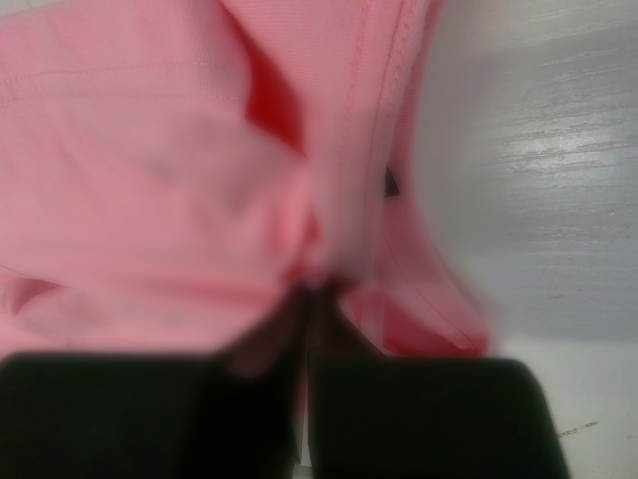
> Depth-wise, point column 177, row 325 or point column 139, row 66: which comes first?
point column 139, row 66
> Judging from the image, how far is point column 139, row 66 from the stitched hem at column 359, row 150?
2.8 inches
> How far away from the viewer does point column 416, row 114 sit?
4.5 inches
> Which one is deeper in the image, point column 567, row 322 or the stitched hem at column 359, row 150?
point column 567, row 322
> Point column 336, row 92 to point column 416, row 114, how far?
1.0 inches
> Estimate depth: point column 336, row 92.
4.2 inches
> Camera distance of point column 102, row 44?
4.6 inches
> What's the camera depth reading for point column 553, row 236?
5.0 inches
